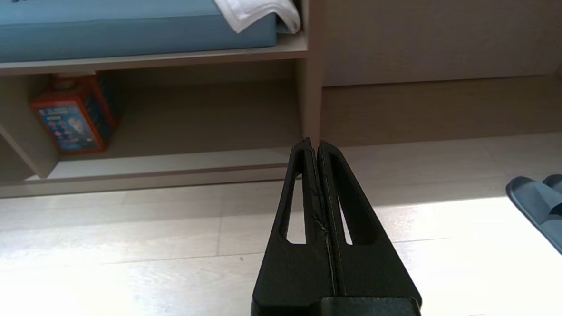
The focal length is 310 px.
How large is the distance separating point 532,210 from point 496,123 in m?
0.42

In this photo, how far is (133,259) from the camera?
81.1cm

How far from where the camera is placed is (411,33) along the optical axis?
119.2cm

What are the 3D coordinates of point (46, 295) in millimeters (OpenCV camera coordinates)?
(-565, 333, 752)

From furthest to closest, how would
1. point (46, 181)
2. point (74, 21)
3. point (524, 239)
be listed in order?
1. point (46, 181)
2. point (524, 239)
3. point (74, 21)

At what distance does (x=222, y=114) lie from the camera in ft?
3.66

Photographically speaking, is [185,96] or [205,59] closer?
[205,59]

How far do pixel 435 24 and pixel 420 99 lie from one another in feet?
0.94

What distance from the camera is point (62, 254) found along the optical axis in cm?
83.1

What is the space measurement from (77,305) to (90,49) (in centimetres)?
59.3

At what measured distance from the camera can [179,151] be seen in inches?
39.05

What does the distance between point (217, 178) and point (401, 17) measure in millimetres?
908

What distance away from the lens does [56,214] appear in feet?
3.04

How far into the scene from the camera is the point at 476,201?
34.76 inches

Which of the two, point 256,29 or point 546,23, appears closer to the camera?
point 256,29

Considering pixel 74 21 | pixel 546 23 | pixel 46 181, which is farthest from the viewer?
pixel 546 23

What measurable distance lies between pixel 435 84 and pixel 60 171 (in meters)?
1.44

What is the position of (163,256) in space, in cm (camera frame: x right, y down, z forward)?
(-30.7, 25.9, 81.1)

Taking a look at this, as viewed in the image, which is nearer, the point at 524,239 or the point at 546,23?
the point at 524,239

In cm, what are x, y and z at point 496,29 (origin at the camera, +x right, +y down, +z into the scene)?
(86.0, -51.2, 118.8)

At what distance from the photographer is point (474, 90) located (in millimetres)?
1270

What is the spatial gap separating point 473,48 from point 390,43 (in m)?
0.36

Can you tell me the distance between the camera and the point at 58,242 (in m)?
0.86
